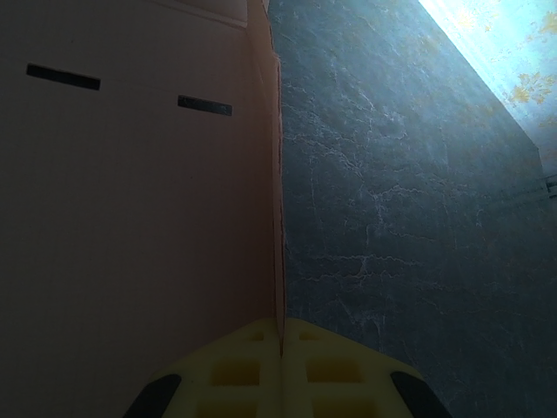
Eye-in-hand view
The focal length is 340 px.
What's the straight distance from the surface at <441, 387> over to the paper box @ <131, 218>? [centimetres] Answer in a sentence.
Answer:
They're about 19.2 centimeters apart.
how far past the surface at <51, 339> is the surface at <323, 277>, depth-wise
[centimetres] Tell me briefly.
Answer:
Just about 7.2 centimeters.
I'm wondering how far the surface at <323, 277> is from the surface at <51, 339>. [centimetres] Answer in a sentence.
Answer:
The distance is about 11.0 centimeters.
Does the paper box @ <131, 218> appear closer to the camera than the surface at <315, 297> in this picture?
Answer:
yes
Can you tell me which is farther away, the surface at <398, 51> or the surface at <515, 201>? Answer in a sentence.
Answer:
That would be the surface at <515, 201>.
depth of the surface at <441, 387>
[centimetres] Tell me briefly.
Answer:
19.4 centimeters or so.
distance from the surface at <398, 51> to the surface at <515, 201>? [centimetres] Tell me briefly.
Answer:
Roughly 21.9 centimeters.
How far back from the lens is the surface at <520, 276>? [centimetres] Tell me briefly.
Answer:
About 31.9 centimeters.
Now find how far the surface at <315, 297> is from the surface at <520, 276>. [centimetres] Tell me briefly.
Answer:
Estimated: 26.8 centimeters.
